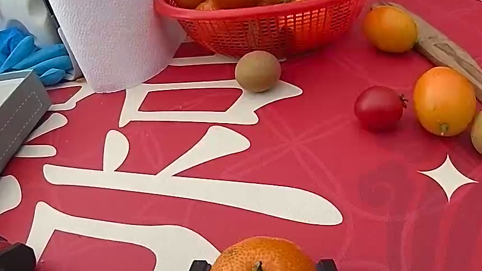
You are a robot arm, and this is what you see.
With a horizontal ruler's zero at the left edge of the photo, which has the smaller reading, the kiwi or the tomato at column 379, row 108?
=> The kiwi.
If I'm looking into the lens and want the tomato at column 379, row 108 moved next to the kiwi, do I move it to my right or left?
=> Right.
